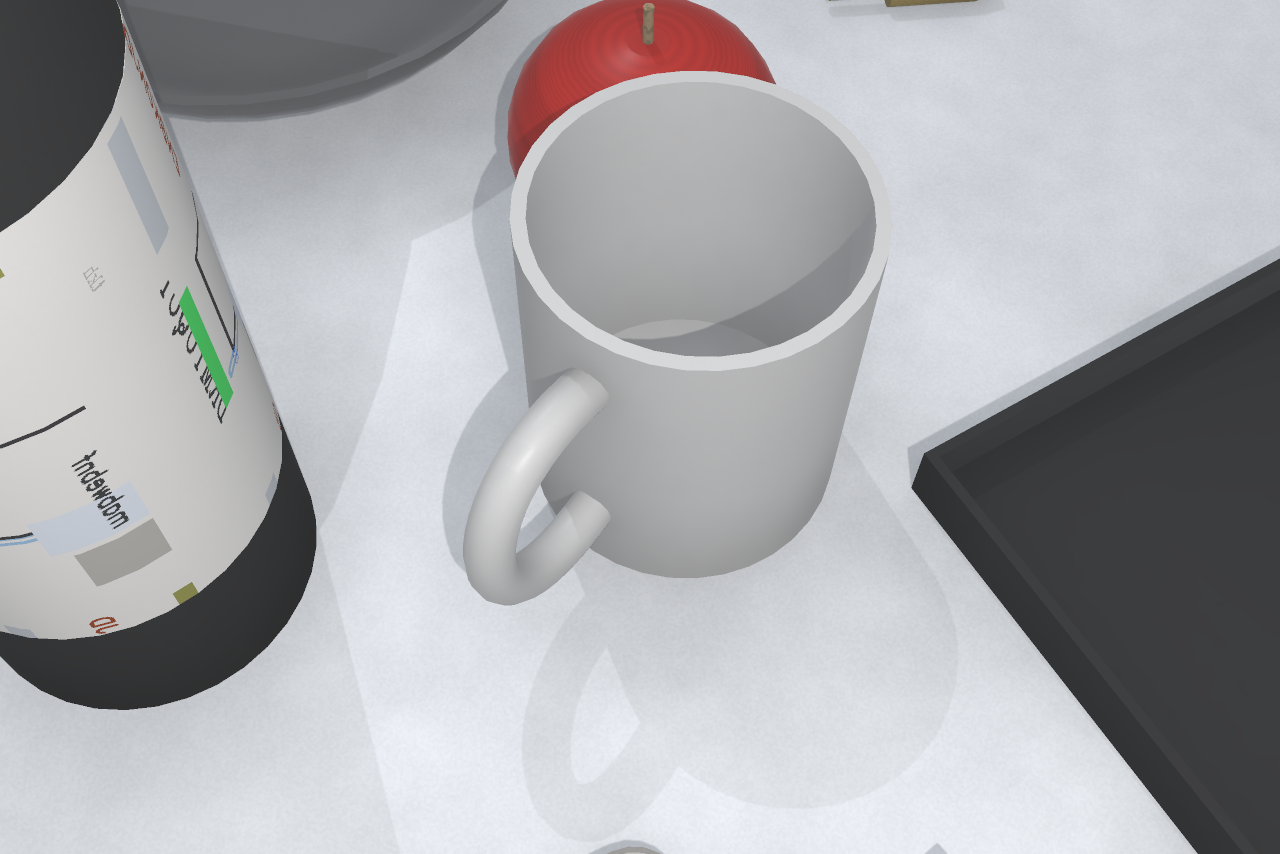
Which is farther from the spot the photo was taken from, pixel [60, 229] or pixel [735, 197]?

pixel [735, 197]

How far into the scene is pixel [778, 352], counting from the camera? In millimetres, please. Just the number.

254

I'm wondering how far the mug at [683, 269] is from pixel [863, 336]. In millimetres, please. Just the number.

74

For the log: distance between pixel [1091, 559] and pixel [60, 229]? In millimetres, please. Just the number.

232

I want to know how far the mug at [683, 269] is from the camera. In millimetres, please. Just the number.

341

